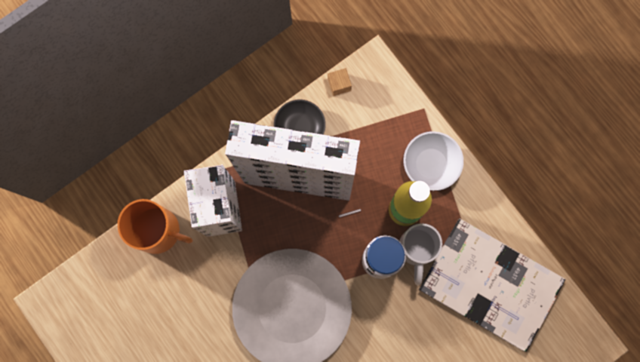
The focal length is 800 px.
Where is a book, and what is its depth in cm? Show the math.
Position in the image: (492, 285)
Edge pixels: (439, 254), (545, 315)
Apparent size = sqrt((545 - 439)^2 + (315 - 254)^2) = 122 px
Real size ≈ 21.1 cm
Distance = focal length * real size / apparent size = 800 * 21.1 / 122 = 138.4 cm
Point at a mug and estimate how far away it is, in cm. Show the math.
Position in the image: (149, 227)
Edge pixels: (130, 202), (165, 251)
Apparent size = sqrt((165 - 130)^2 + (251 - 202)^2) = 60 px
Real size ≈ 10.5 cm
Distance = focal length * real size / apparent size = 800 * 10.5 / 60 = 140.0 cm
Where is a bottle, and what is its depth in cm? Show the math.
Position in the image: (410, 203)
Edge pixels: (397, 190), (422, 215)
Apparent size = sqrt((422 - 397)^2 + (215 - 190)^2) = 35 px
Real size ≈ 5.7 cm
Distance = focal length * real size / apparent size = 800 * 5.7 / 35 = 130.3 cm
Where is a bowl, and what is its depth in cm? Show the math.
Position in the image: (300, 117)
Edge pixels: (277, 111), (324, 119)
Apparent size = sqrt((324 - 277)^2 + (119 - 111)^2) = 48 px
Real size ≈ 8.7 cm
Distance = focal length * real size / apparent size = 800 * 8.7 / 48 = 145.0 cm
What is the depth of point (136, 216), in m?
1.431
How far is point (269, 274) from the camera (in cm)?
142.4
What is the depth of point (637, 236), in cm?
213.4
